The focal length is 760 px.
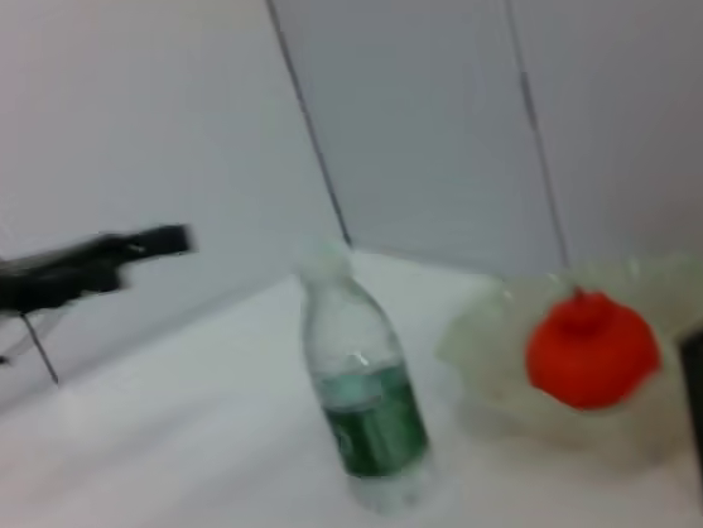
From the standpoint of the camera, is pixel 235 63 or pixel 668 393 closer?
pixel 668 393

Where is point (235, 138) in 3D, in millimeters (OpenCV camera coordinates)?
(-144, -156, 947)

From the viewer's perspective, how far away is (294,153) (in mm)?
986

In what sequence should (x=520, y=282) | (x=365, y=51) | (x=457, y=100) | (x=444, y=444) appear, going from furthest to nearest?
(x=365, y=51) > (x=457, y=100) > (x=520, y=282) > (x=444, y=444)

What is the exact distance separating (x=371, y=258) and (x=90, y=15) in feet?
1.419

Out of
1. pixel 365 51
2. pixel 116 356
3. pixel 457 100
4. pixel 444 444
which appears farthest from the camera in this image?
pixel 116 356

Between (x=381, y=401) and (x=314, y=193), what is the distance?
583 mm

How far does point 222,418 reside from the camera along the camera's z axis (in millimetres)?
689

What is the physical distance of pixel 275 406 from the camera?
679mm

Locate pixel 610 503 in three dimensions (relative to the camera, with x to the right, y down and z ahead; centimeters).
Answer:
(14.7, 13.6, 44.1)

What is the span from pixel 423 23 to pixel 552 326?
0.332 m

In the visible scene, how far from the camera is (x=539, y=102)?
635mm

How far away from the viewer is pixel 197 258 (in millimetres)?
953

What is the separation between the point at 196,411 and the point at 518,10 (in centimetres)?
45.2

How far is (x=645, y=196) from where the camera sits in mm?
589

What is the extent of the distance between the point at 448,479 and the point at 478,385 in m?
0.066

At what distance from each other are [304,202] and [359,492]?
56.2 centimetres

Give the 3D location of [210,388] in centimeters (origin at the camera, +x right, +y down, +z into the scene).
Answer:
(-14.0, 12.3, 75.9)

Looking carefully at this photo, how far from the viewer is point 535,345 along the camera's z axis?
0.538 metres

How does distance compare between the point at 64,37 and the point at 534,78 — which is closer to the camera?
the point at 534,78

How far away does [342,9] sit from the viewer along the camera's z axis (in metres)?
0.813

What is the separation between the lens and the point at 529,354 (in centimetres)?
54.3

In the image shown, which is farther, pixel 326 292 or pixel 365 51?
pixel 365 51
